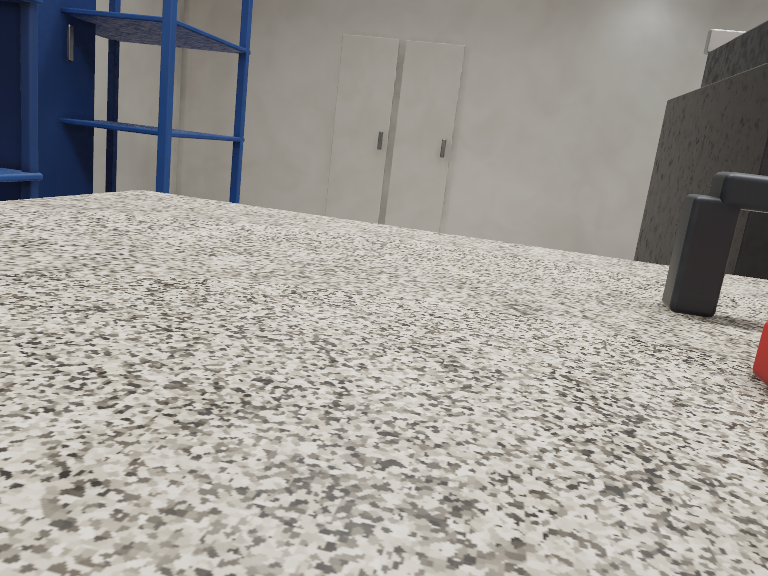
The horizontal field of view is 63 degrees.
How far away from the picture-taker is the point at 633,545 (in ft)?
0.880

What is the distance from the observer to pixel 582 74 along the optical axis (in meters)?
5.537

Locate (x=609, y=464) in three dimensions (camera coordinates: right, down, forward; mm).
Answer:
(122, 96, 340)

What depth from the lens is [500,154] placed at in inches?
228.50

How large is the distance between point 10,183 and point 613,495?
2.312 metres

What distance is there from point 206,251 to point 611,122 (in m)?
5.482

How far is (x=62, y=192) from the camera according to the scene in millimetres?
3737

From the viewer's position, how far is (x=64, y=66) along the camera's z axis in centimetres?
358.8

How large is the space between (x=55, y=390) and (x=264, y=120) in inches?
241.98

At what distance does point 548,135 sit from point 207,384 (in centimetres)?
573.1

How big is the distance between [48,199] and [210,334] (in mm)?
727

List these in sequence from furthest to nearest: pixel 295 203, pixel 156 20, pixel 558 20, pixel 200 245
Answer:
pixel 295 203 → pixel 558 20 → pixel 156 20 → pixel 200 245

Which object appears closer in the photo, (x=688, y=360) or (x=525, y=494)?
(x=525, y=494)

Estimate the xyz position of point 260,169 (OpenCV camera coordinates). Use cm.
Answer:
(-123.5, -118.5, 627.5)

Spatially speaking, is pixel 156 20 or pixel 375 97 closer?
pixel 156 20

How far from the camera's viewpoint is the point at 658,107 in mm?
5472

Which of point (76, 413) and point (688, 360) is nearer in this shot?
point (76, 413)

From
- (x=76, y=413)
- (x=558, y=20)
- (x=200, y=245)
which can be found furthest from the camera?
(x=558, y=20)

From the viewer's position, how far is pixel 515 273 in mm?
880

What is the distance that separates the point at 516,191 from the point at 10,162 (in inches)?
177.87

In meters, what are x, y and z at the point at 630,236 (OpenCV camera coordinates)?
(2.250, -0.470, 5.727)

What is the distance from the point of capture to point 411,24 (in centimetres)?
572.9

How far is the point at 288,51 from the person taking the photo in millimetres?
5991
